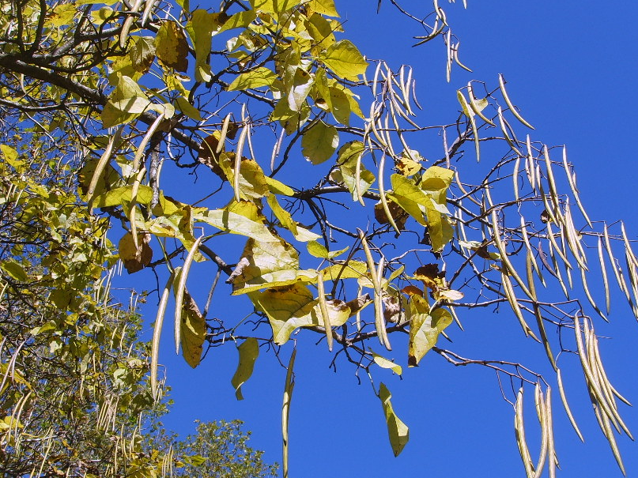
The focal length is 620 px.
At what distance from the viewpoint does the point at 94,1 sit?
1026mm

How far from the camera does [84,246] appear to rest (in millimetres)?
2282

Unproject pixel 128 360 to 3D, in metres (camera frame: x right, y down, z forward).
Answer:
(-0.80, 0.52, 2.66)

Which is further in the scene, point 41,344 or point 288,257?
point 41,344

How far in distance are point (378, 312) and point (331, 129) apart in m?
0.57

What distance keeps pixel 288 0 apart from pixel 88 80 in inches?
62.9

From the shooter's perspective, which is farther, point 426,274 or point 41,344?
point 41,344

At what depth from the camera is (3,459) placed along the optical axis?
2.19 metres

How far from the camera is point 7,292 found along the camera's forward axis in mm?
2379

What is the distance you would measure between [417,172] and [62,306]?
5.18ft

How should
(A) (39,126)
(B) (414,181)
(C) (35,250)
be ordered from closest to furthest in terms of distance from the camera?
(B) (414,181) → (A) (39,126) → (C) (35,250)

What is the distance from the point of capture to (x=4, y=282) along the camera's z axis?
7.26 feet

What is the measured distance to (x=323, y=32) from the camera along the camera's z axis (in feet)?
3.60

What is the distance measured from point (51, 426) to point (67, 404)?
28 centimetres

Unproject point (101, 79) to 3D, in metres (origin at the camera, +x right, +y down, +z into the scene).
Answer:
(-0.88, -0.65, 2.59)

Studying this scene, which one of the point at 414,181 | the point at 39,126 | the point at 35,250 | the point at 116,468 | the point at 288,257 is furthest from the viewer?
the point at 35,250

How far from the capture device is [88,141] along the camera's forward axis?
5.42ft

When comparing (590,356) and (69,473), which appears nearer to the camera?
(590,356)

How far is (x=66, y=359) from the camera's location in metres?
2.57

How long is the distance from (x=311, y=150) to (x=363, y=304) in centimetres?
41

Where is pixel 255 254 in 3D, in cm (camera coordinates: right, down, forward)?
(-8, 2, 80)

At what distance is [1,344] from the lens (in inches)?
71.5

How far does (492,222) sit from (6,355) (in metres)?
2.21
